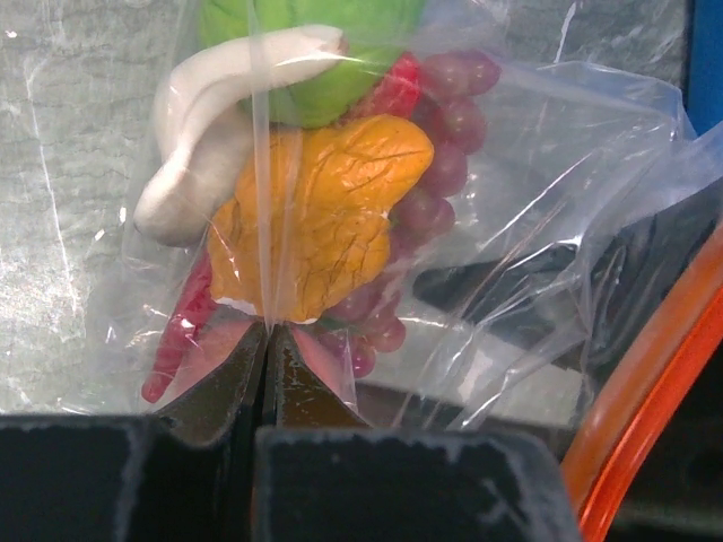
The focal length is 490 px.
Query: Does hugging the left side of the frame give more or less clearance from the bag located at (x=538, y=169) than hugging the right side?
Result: More
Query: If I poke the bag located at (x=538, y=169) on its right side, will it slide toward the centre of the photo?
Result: Yes
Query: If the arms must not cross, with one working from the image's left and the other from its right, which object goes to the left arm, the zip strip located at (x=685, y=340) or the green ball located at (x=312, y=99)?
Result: The green ball
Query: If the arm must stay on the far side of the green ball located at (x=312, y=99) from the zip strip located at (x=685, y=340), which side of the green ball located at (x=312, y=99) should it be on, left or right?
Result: Left
